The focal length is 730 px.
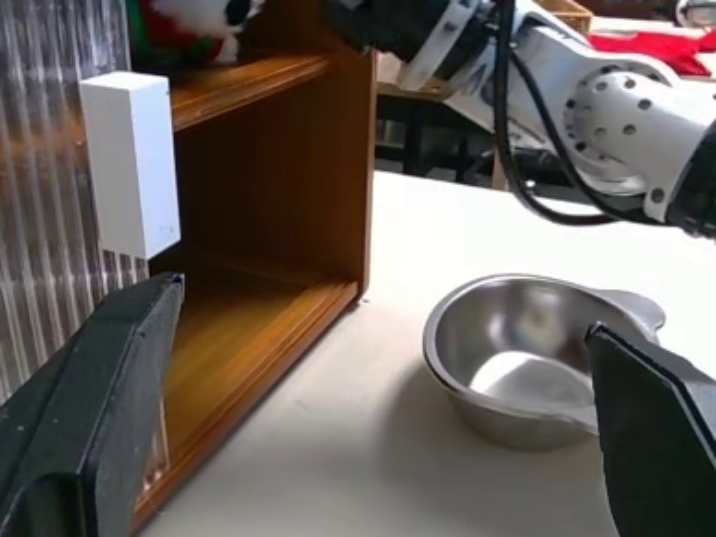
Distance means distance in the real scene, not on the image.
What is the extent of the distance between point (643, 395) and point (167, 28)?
0.926 feet

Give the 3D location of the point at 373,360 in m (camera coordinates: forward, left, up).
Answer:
(0.429, -0.009, -0.054)

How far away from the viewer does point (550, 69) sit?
31.3cm

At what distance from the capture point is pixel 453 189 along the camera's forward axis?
68.7 cm

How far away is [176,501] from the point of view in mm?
321

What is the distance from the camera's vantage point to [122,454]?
0.077 m

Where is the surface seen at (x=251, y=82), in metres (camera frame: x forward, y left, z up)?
(0.314, 0.046, 0.081)

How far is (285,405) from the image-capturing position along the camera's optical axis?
1.276 feet

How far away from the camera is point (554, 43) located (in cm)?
30.9

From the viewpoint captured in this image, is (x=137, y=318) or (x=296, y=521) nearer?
(x=137, y=318)

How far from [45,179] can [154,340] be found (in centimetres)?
13.8

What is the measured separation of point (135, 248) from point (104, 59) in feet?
0.189

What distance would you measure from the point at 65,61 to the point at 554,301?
0.307 m

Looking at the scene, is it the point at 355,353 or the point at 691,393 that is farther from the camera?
the point at 355,353

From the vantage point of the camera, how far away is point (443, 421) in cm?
38.3

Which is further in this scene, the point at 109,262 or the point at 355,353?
the point at 355,353

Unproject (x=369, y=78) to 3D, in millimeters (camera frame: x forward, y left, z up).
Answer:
(396, -6, 104)

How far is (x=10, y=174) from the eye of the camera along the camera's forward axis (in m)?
0.195

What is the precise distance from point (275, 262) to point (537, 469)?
0.222 meters

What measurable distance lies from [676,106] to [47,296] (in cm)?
24.4

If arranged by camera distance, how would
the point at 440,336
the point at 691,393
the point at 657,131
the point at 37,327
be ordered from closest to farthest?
the point at 691,393 < the point at 37,327 < the point at 657,131 < the point at 440,336

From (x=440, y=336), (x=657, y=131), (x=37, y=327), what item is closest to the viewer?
(x=37, y=327)

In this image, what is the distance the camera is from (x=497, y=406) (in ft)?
1.105
